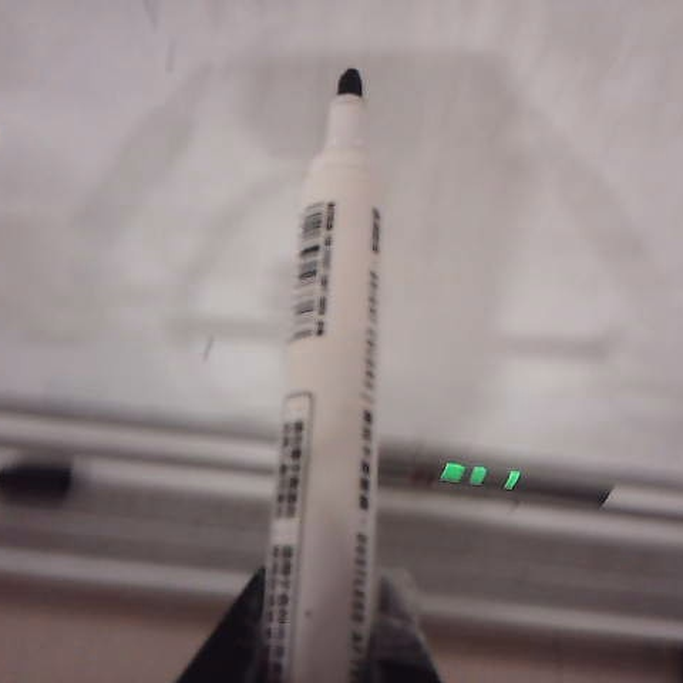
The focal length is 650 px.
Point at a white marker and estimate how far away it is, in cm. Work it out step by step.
Position in the image: (329, 370)
Endpoints: (286, 375), (376, 378)
Apparent span = √((376 - 286)² + (378 - 375)²) = 90 px
Physical span ≈ 1.3 cm
Depth = focal length · physical span / apparent span = 650 · 1.3 / 90 = 9.4 cm
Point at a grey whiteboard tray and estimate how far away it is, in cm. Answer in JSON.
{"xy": [655, 555], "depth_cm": 35.1}
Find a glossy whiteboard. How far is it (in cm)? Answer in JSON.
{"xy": [598, 214], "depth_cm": 21.8}
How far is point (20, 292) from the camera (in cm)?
26.8
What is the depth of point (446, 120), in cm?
19.7
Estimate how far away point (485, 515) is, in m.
0.354
